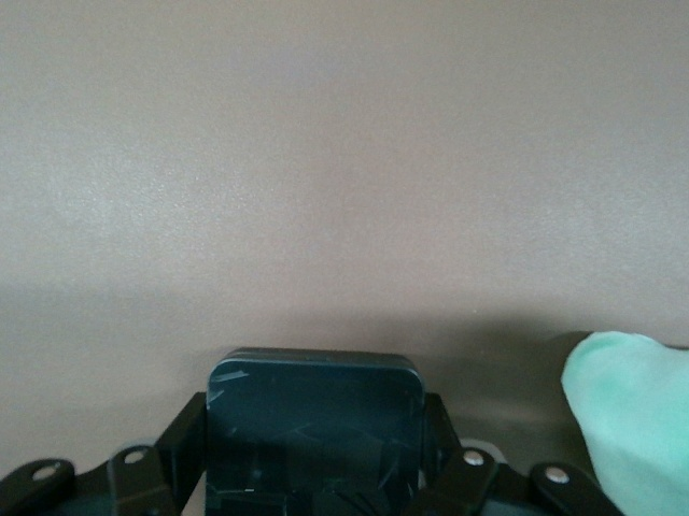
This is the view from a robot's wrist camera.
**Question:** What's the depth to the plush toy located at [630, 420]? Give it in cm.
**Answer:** 12.1

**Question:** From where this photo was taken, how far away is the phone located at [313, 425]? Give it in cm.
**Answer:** 13.8

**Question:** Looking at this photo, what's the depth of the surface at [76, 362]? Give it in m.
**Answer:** 0.159

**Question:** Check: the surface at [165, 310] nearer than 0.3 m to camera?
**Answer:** yes

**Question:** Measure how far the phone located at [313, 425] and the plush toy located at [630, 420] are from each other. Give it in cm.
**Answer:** 9.6

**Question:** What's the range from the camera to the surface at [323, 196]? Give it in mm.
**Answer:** 164

